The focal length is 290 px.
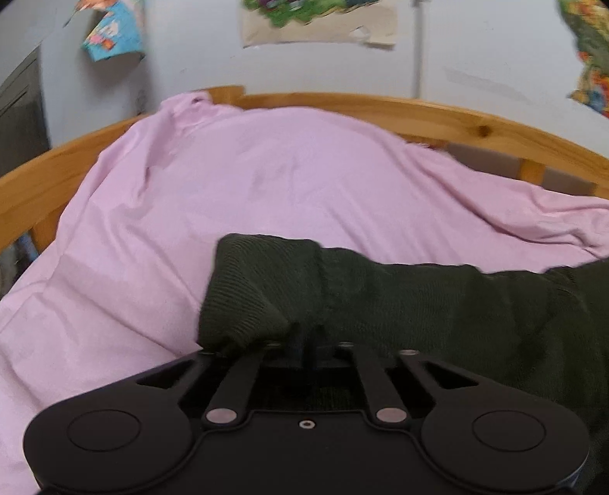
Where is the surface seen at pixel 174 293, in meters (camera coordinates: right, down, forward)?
(-0.083, 0.029, 0.173)

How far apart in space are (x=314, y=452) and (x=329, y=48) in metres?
0.528

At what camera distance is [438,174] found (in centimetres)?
34.6

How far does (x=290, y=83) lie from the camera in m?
0.461

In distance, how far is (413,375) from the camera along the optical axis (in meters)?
0.077

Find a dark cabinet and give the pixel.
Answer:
(17, 120)

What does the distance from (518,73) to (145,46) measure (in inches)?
28.89

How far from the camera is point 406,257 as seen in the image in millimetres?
266

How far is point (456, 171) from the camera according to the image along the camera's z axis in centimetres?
36.8

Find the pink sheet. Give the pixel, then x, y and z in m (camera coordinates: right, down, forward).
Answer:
[265, 182], at (-0.035, -0.059, 0.260)

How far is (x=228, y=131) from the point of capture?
303 mm

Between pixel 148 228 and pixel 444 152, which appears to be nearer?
pixel 148 228

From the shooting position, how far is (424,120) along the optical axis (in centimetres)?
38.2

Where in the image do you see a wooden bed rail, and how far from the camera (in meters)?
(420, 112), 0.378 meters

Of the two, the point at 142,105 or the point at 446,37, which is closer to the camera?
the point at 446,37

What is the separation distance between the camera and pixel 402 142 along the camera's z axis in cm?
35.2

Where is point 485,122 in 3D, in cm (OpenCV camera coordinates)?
(27.5, -19.5, 35.6)

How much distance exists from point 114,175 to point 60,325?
0.153 meters

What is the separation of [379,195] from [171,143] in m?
0.233
